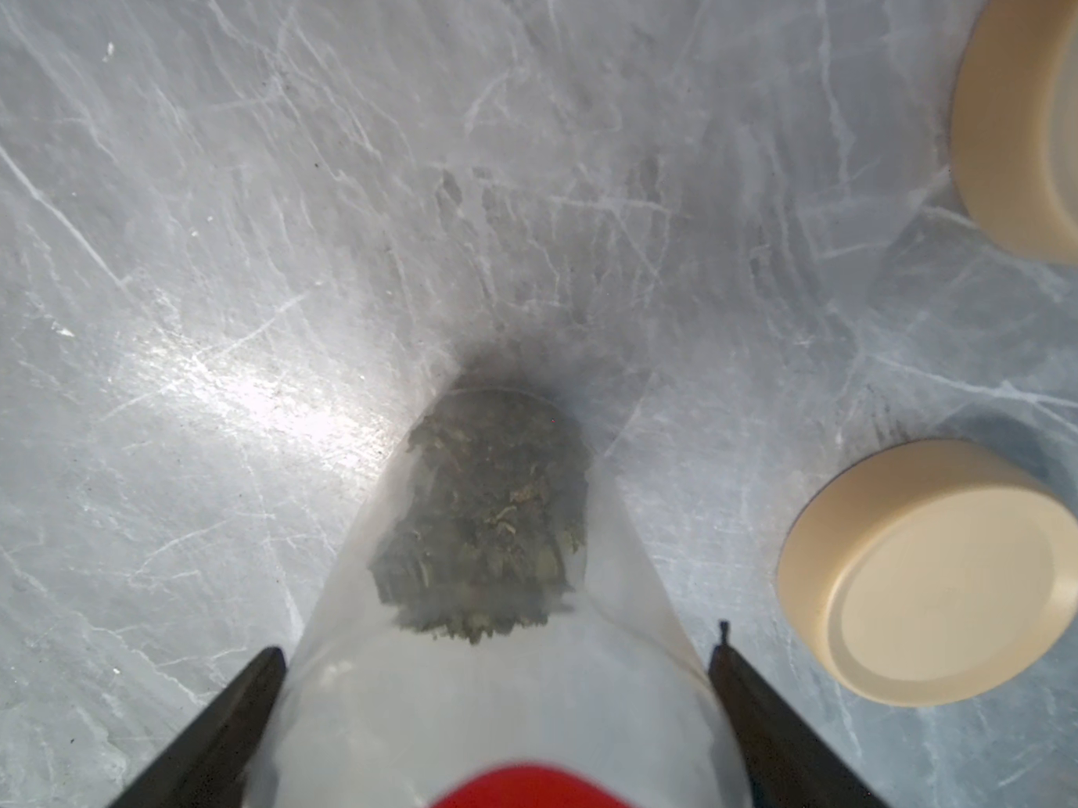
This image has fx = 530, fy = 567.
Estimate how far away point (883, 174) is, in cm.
13.6
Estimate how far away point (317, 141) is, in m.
0.131
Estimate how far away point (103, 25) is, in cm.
12.1
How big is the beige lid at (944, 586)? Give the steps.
Actual span ≈ 8.6 cm
Edges: (836, 478), (1025, 667)
Apparent span = sqrt((1025 - 836)^2 + (667 - 478)^2) = 267 px
